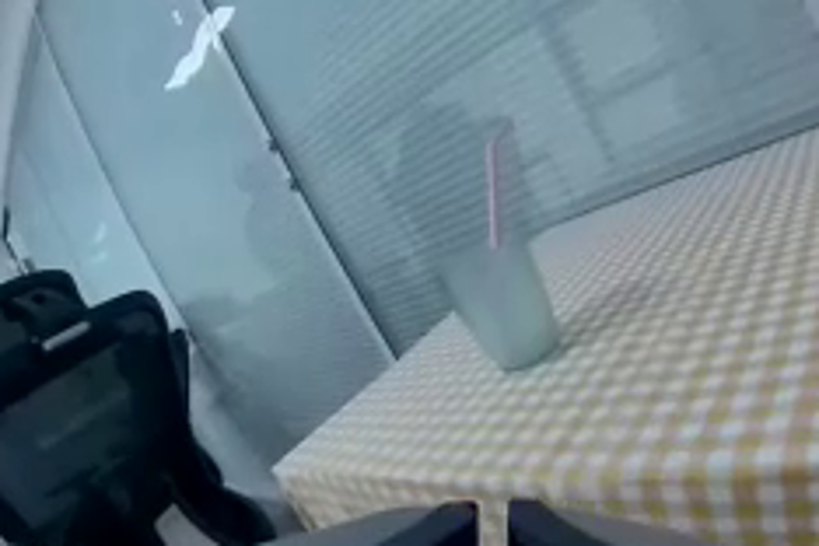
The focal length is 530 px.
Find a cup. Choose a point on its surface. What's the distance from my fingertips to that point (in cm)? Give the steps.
Where the fingertips would meet: pixel (454, 496), depth ≈ 10.7 cm
Cup: pixel (495, 288), depth ≈ 37.7 cm
Ahead = object depth - fingertip depth = 37.7 - 10.7 = 27.0 cm
Right of the fingertips ≈ 1.3 cm
Down from the fingertips ≈ -2.4 cm
Straight-line distance = √(ahead² + right² + down²) = √(27.0² + 1.3² + (-2.4)²) = 27.1 cm
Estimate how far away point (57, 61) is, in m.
1.69
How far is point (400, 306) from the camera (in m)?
1.21
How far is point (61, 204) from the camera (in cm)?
223.9
